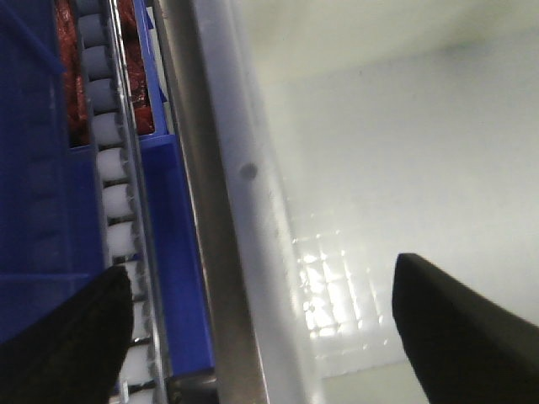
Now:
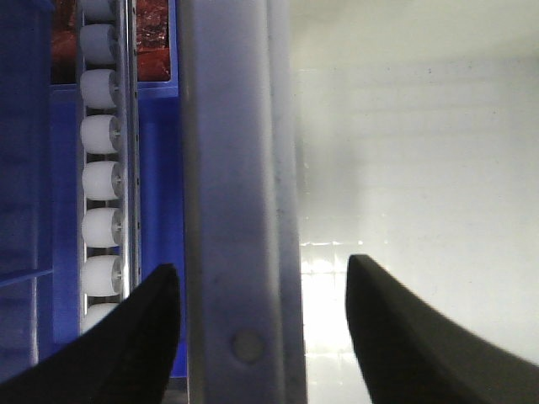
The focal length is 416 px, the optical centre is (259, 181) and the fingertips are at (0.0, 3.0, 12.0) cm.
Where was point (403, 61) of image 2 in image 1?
[341, 69]
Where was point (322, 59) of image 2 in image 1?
[279, 75]
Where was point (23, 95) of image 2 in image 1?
[47, 142]
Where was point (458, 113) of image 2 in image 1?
[391, 101]
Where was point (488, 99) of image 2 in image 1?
[407, 87]
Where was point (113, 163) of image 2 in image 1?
[125, 185]
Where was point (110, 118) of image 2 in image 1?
[119, 150]
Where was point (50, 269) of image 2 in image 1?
[85, 274]
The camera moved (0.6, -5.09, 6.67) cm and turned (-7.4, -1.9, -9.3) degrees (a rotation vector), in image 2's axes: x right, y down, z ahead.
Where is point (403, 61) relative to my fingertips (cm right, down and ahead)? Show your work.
In image 1: (341, 69)
Lens distortion: small
Without the rotation = (341, 69) rotated by (7.4, 1.9, 9.3) degrees = (382, 25)
Disparity in y = 25 - 61 = -36 px
Pixels from centre = 25 - 181 = -156 px
Depth = (focal length * move down - pixels from centre * move ahead) / disparity = (416 * (-5.09) - (-156) * 6.67) / (-36) = (-2117.44 - (-1040.52)) / (-36) = -1076.92 / (-36) = 29.9 cm
Right of the camera = (x - centre x) * depth / focal length = (403 - 259) * 29.9 / 416 = 10.3 cm
Down from the camera = (y - centre y) * depth / focal length = (61 - 181) * 29.9 / 416 = -8.6 cm
Offset = (right, down, depth) - fingertips = (10.3, -8.6, 29.9) - (0.0, 3.0, 12.0) = (10.3, -11.6, 17.9) cm
Between the fingers? no
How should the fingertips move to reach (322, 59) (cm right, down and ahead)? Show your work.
In image 1: (279, 75)
Lens distortion: small
Without the rotation = (279, 75) rotated by (7.4, 1.9, 9.3) degrees = (316, 21)
Disparity in y = 21 - 59 = -38 px
Pixels from centre = 21 - 181 = -160 px
Depth = (focal length * move down - pixels from centre * move ahead) / disparity = (416 * (-5.09) - (-160) * 6.67) / (-38) = (-2117.44 - (-1067.2)) / (-38) = -1050.24 / (-38) = 27.6 cm
Right of the camera = (x - centre x) * depth / focal length = (322 - 259) * 27.6 / 416 = 4.2 cm
Down from the camera = (y - centre y) * depth / focal length = (59 - 181) * 27.6 / 416 = -8.1 cm
Offset = (right, down, depth) - fingertips = (4.2, -8.1, 27.6) - (0.0, 3.0, 12.0) = (4.2, -11.1, 15.6) cm
Between the fingers? no
